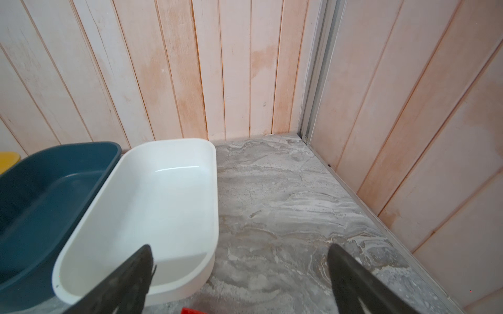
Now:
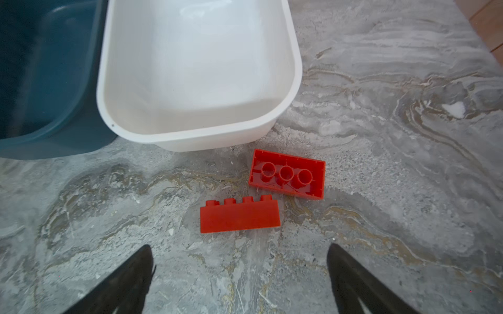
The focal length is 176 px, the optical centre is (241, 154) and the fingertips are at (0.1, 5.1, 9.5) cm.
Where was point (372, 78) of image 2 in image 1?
[290, 236]
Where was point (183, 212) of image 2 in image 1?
out of view
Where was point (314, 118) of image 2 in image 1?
[245, 272]
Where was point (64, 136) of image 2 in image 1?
[15, 291]
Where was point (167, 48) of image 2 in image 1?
[140, 207]
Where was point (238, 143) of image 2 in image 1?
[174, 299]
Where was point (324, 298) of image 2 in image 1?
out of view
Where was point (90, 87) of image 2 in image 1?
[58, 247]
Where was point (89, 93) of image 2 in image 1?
[55, 252]
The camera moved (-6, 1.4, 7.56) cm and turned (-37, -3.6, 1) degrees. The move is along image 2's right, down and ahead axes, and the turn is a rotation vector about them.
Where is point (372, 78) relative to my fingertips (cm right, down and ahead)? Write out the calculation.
In image 1: (290, 236)
Lens distortion: small
Corrected for the turn = (290, 236) rotated by (37, 3.6, -1) degrees = (299, 116)
Parallax in x = 299 − 372 = -73 px
Pixels from centre = 299 − 241 = 58 px
Depth = (focal length × move right − pixels from centre × move ahead) ÷ parallax = (176 × (-6) − 58 × 7.56) ÷ (-73) = (-1056 − 438.48) ÷ (-73) = -1494.48 ÷ (-73) = 20.5 cm
Right of the camera ≈ 15.4 cm
Down from the camera ≈ -8.3 cm
From the fingertips = (right, down, depth) − fingertips = (15.4, -8.3, 20.5) − (0.1, 5.1, 9.5) = (15.3, -13.4, 11.0) cm
Would the fingertips close on that exact spot? no
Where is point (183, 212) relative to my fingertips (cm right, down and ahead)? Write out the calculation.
In image 1: out of view, so can't triangulate
Depth by eye ≈ 18.2 cm
Right of the camera ≈ -5.9 cm
Down from the camera ≈ 5.5 cm
From the fingertips = (right, down, depth) − fingertips = (-5.9, 5.5, 18.2) − (0.1, 5.1, 9.5) = (-6.0, 0.4, 8.7) cm
Would the fingertips close on that exact spot? no
